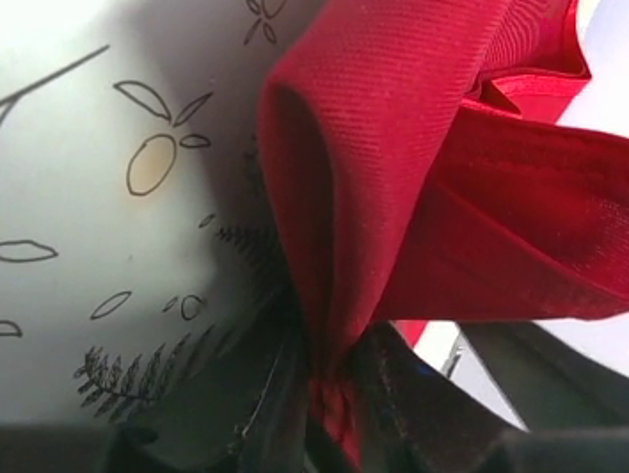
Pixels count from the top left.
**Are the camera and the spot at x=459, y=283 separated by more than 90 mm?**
Yes

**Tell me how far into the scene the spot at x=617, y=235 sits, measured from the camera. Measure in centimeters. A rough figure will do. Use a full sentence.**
From where the picture was taken, the spot at x=617, y=235 is about 12 cm away.

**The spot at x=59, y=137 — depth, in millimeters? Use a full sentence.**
From the lens, the spot at x=59, y=137 is about 67 mm away.

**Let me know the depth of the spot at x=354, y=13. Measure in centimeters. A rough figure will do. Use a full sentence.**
The z-distance from the camera to the spot at x=354, y=13 is 9 cm.

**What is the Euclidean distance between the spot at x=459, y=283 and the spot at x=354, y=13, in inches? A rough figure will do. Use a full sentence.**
The spot at x=459, y=283 and the spot at x=354, y=13 are 2 in apart.

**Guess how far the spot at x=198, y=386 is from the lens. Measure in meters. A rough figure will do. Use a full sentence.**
From where the picture was taken, the spot at x=198, y=386 is about 0.09 m away.

